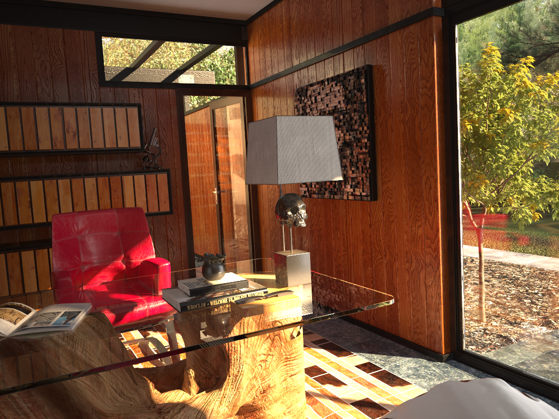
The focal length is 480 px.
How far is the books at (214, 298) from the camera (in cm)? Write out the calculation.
Edges: (164, 300), (267, 290)
Physical size ≈ 43.1 cm
Apparent size = √((267 − 164)² + (300 − 290)²) = 103 px
Distance from the camera = focal length × physical size / apparent size = 480 × 43.1 / 103 = 200.9 cm
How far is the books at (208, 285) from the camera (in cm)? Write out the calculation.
Edges: (179, 289), (245, 278)
Physical size ≈ 28.1 cm
Apparent size = √((245 − 179)² + (289 − 278)²) = 67 px
Distance from the camera = focal length × physical size / apparent size = 480 × 28.1 / 67 = 201.3 cm
